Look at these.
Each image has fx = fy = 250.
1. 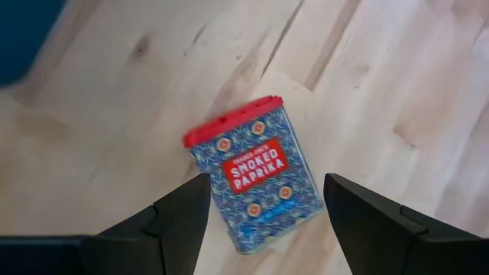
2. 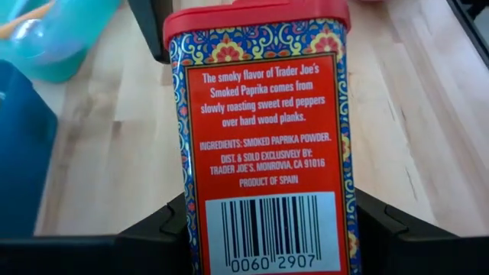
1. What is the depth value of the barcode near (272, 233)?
60 mm
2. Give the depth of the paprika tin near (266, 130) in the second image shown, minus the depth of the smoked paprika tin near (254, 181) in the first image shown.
-90 mm
